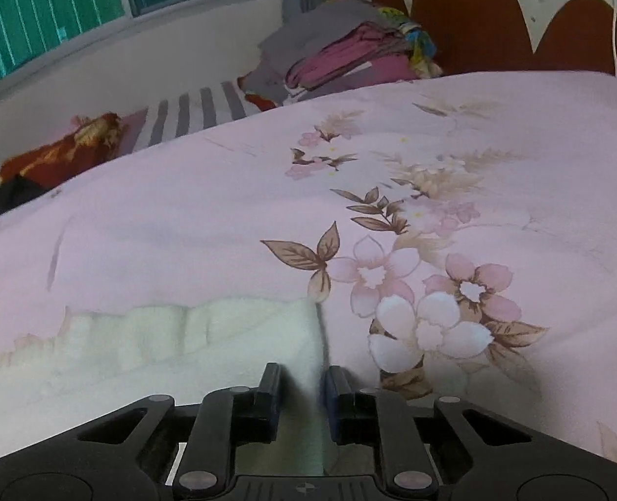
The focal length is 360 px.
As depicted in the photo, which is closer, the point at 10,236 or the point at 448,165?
the point at 448,165

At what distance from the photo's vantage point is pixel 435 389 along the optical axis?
0.477 ft

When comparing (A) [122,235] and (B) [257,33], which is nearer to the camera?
(A) [122,235]

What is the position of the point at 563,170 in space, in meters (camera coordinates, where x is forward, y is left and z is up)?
(0.248, -0.214, 0.073)

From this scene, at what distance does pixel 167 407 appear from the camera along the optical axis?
0.267 feet

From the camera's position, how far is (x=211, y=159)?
32.1 cm

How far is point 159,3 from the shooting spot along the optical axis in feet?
4.397

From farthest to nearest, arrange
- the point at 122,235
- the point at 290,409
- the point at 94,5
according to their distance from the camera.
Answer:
the point at 94,5 > the point at 122,235 > the point at 290,409

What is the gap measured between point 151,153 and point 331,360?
303mm

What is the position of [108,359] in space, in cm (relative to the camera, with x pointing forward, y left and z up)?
(16.8, 10.7, -5.6)

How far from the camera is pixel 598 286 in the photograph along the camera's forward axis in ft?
0.538

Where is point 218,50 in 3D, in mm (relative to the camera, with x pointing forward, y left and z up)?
(1527, 420, 968)

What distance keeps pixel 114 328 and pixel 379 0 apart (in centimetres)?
179.0

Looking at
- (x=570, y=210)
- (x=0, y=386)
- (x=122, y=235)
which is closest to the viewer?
(x=0, y=386)

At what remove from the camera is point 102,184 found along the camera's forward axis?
1.074 feet

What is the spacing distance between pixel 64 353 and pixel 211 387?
4.27 inches

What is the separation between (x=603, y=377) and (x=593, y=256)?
87mm

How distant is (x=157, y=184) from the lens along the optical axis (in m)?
0.303

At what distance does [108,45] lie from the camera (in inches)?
52.86

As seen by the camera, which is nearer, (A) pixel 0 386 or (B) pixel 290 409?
(B) pixel 290 409

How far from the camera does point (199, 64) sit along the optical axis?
154.1cm

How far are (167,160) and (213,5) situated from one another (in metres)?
1.550

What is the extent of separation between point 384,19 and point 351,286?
1220mm
